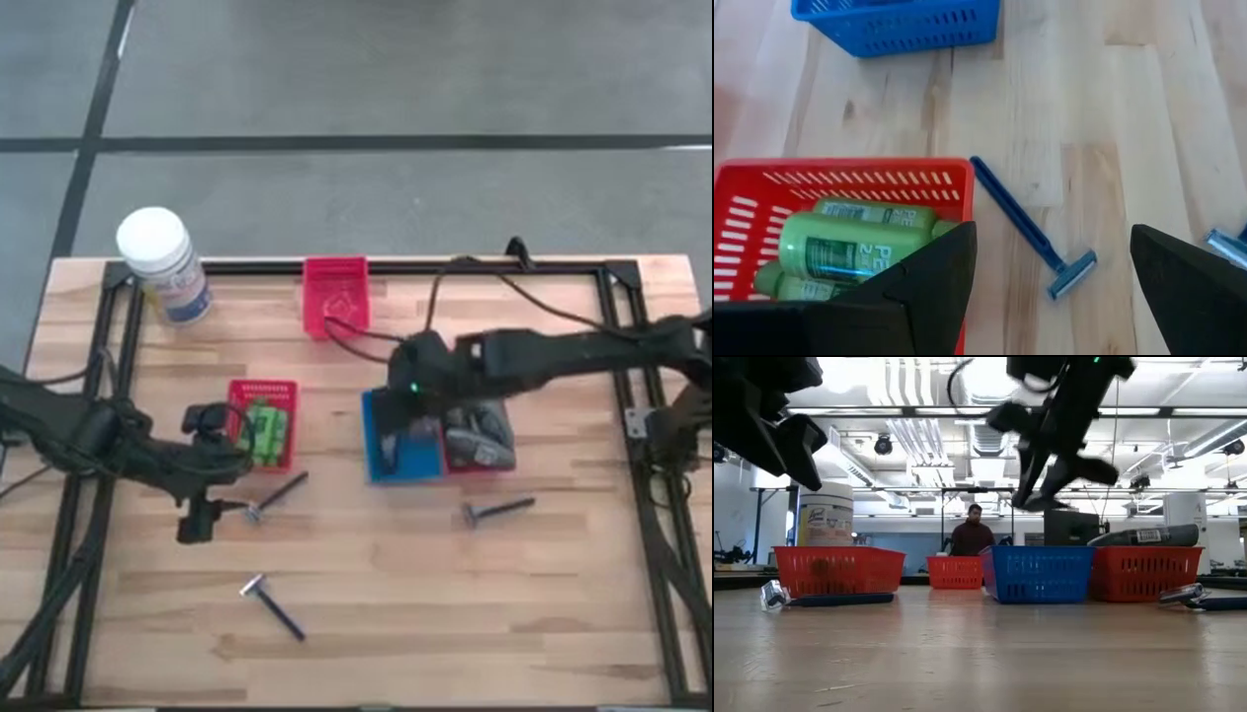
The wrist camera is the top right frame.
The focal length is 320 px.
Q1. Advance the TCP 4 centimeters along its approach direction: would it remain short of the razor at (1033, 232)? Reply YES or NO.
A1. YES

